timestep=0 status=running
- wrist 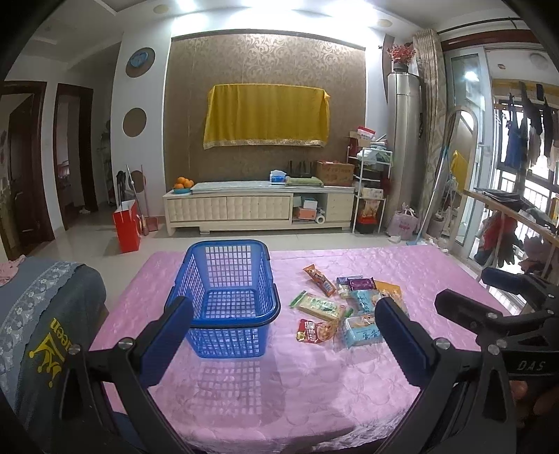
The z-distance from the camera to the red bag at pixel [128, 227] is 139.4 centimeters.
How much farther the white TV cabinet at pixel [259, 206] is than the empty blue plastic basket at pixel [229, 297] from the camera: 131.9 centimeters.
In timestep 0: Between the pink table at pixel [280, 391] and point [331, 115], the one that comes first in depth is the pink table at pixel [280, 391].
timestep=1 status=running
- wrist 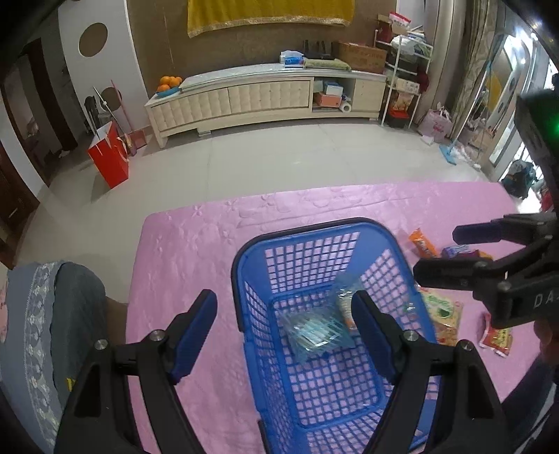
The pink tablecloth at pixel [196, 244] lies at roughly 35.4 centimeters from the camera.
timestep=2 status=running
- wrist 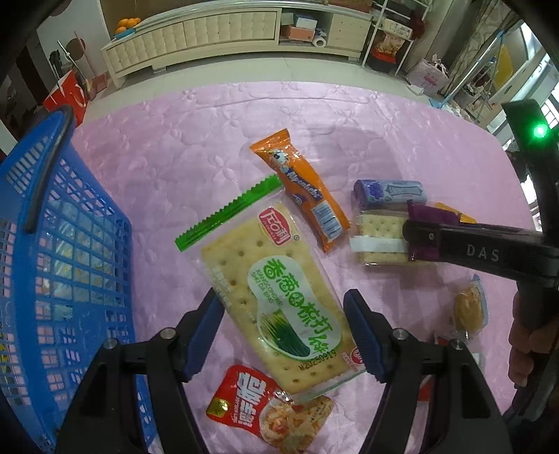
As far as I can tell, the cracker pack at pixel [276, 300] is 10.7 centimeters from the camera.
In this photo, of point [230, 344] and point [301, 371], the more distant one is point [230, 344].
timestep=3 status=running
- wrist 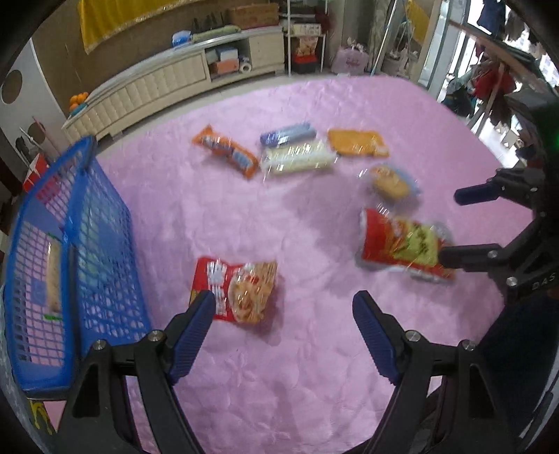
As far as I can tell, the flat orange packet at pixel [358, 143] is 28.5 centimeters from the camera.
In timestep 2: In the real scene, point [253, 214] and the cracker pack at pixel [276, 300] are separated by 4.6 centimeters, point to point.
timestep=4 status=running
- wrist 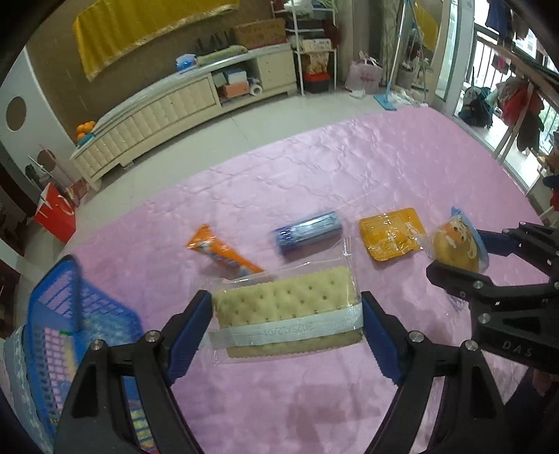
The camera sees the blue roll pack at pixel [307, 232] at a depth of 24.4 centimeters.
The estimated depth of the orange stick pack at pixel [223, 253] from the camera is 22.9 centimeters.
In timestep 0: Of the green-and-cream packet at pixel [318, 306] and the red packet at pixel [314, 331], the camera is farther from the green-and-cream packet.
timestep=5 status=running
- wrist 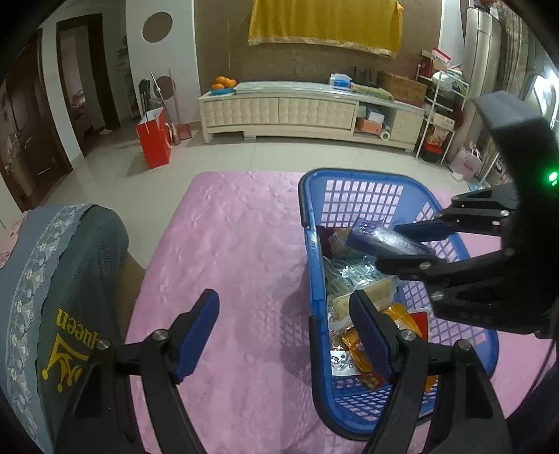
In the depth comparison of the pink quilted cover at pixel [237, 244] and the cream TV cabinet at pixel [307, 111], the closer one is the pink quilted cover.
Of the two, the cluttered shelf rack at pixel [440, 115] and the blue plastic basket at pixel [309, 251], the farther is the cluttered shelf rack.
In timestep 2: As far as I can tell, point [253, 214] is 11.1 centimeters from the camera.
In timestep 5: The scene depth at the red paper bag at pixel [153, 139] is 113.7 centimeters.
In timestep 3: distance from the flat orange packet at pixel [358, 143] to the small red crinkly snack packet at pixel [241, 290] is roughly 25.8 centimeters
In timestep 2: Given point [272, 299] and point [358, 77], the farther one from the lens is point [358, 77].
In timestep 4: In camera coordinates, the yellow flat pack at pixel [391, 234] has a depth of 24.5 centimeters.
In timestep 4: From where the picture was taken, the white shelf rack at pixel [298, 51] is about 104.8 centimeters away.
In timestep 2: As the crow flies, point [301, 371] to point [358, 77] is 145.9 centimeters.
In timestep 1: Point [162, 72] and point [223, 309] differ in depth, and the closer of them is point [223, 309].
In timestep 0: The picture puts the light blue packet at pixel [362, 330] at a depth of 35.3 centimeters.
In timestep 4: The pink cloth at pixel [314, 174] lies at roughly 31.4 centimeters from the camera.
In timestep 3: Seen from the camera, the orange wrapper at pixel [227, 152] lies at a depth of 26.0 centimeters.
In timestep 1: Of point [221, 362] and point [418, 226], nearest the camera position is point [221, 362].
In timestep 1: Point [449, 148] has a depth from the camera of 129.2 centimeters.
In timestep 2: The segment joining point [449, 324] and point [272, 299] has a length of 19.7 centimeters.
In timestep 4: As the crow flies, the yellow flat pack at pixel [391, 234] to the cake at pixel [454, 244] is 13.1 centimeters.
